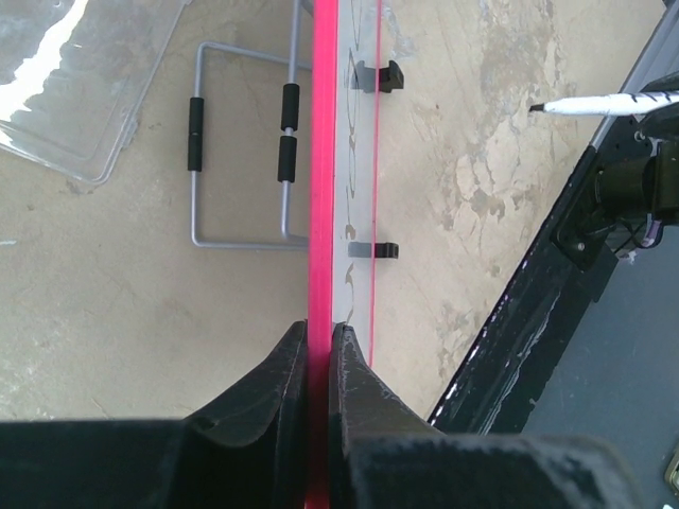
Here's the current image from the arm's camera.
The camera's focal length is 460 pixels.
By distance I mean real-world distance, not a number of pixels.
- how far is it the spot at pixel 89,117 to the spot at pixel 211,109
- 3.3 in
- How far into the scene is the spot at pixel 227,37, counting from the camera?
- 13.9 in
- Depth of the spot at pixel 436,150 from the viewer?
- 17.4 in
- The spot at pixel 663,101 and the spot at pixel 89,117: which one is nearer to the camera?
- The spot at pixel 663,101
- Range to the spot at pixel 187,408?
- 13.8 in
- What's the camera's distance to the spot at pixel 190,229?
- 13.6 in
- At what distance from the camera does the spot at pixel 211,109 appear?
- 13.8 in
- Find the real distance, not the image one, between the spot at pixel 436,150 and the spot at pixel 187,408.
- 12.5 in
